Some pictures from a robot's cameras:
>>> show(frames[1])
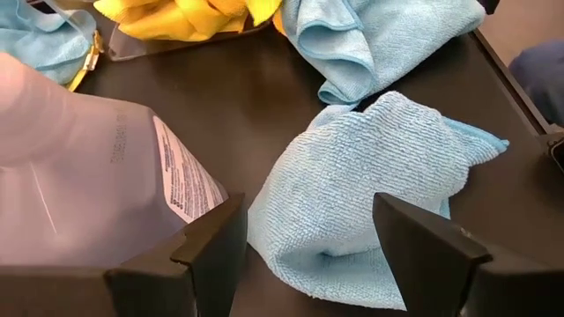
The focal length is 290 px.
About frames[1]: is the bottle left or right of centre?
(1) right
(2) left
(2) left
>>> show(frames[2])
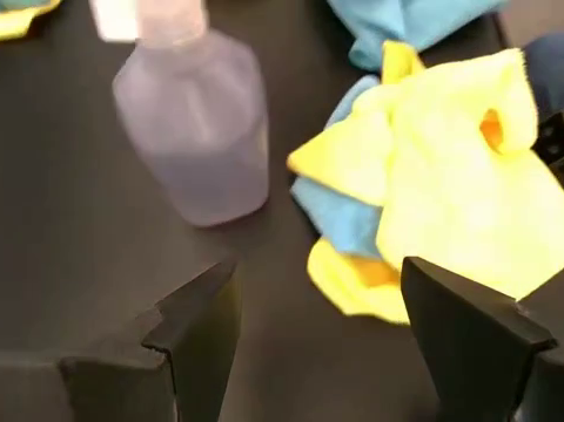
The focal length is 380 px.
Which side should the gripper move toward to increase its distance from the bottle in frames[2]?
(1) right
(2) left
(1) right
